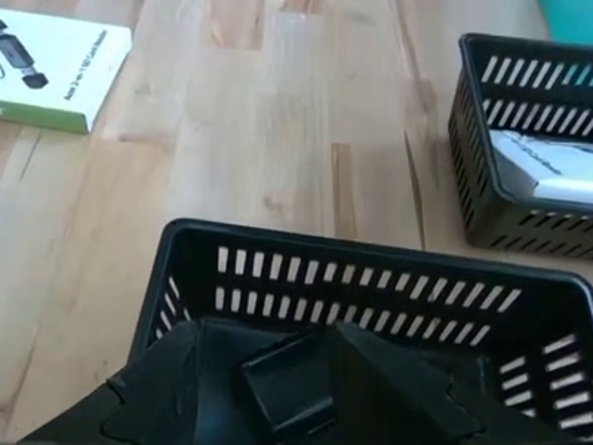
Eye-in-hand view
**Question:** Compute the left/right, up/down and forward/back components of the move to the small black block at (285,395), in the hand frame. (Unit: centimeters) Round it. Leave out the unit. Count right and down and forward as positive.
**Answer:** [1, 5, 5]

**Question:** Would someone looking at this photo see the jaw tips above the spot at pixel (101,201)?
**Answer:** no

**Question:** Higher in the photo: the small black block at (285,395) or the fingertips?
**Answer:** the fingertips

